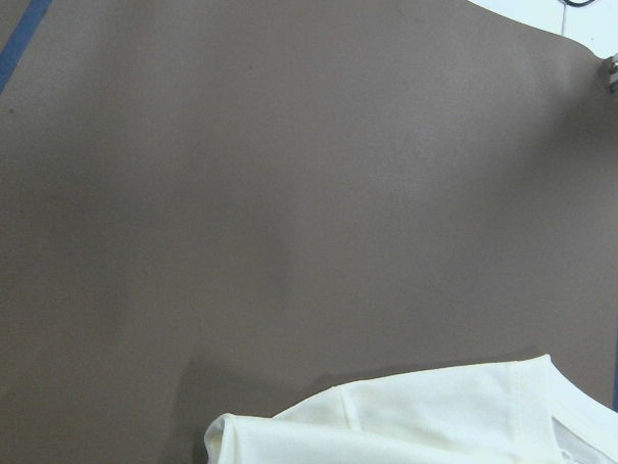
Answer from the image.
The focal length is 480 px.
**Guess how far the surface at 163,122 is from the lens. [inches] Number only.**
10.4

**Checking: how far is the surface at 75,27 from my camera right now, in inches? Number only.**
10.4

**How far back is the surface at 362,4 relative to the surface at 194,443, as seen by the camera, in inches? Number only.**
3.6

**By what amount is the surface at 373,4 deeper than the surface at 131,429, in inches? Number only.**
3.9

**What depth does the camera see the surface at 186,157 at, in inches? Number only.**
10.3

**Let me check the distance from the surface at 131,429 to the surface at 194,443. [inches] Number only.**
1.2

